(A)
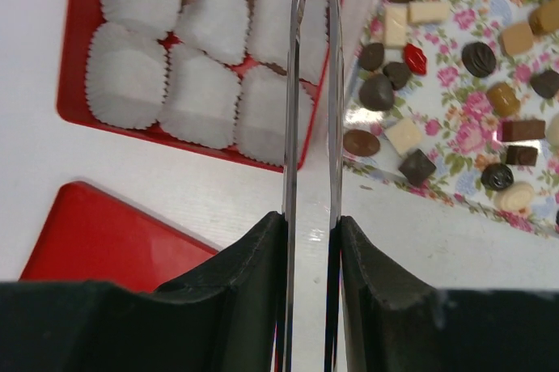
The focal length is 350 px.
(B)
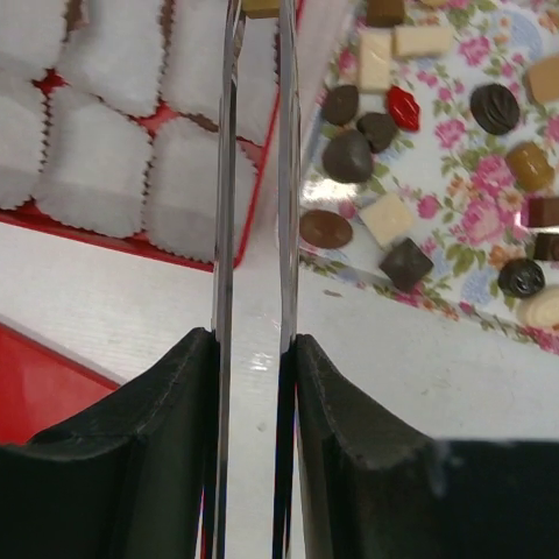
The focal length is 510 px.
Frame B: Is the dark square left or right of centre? right
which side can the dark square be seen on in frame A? right
